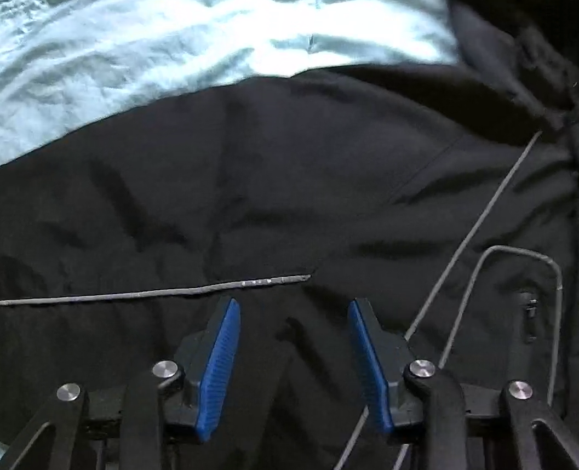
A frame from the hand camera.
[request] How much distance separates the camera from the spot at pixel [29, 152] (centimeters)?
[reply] 21 centimeters.
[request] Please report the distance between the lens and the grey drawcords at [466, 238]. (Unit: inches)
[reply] 7 inches.
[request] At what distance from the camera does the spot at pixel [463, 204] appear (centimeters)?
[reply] 18 centimeters.
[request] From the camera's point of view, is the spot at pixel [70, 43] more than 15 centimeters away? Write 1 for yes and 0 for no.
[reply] 1
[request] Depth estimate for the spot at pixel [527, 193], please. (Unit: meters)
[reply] 0.18 meters.
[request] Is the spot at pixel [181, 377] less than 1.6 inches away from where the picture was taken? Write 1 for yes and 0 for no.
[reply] 0
